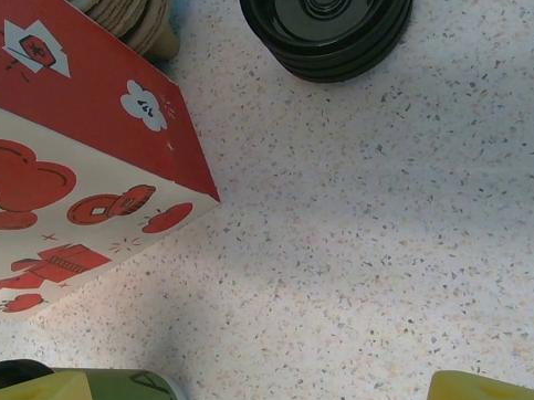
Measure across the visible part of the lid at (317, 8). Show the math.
True size ≈ 7.9 cm
Endpoints: (242, 8), (388, 8)
Size in the image = 388 - 242 = 146 px
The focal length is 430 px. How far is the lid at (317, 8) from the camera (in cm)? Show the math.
Depth = focal length × true size / size in the image = 430 × 7.9 / 146 = 23.3 cm
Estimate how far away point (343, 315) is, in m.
0.246
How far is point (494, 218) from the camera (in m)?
0.220
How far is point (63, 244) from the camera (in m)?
0.271
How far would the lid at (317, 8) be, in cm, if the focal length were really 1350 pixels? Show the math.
Depth = focal length × true size / size in the image = 1350 × 7.9 / 146 = 73.0 cm
